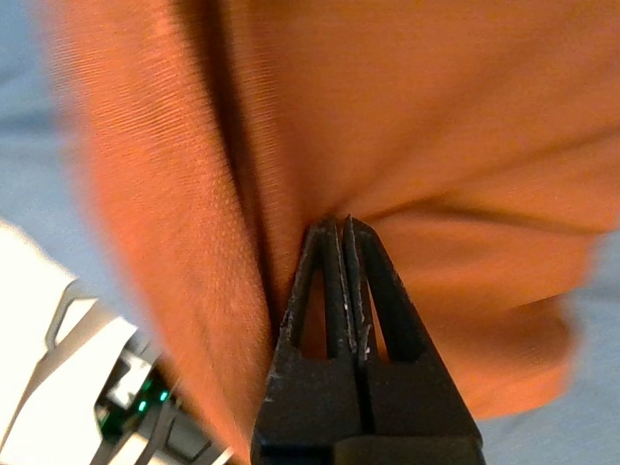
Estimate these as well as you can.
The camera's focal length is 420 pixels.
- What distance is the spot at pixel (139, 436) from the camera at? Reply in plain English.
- Looking through the camera, the spot at pixel (139, 436) is about 678 mm away.
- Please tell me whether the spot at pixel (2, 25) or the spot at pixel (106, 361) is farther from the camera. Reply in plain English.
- In terms of distance to the camera, between the spot at pixel (2, 25) and the spot at pixel (106, 361) the larger belongs to the spot at pixel (106, 361).
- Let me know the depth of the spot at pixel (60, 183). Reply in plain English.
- The spot at pixel (60, 183) lies at roughly 195 mm from the camera.
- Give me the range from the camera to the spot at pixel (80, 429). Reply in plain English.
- Seen from the camera, the spot at pixel (80, 429) lies at a depth of 683 mm.
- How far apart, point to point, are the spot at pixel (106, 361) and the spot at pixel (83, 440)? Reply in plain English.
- A straight line from the spot at pixel (106, 361) to the spot at pixel (83, 440) would be 181 mm long.
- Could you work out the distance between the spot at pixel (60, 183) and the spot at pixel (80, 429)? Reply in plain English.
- The real-world distance between the spot at pixel (60, 183) and the spot at pixel (80, 429) is approximately 658 mm.
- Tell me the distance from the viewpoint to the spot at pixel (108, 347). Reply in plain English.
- The camera sees the spot at pixel (108, 347) at a depth of 619 mm.
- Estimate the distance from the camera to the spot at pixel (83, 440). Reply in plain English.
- The distance between the lens and the spot at pixel (83, 440) is 691 mm.
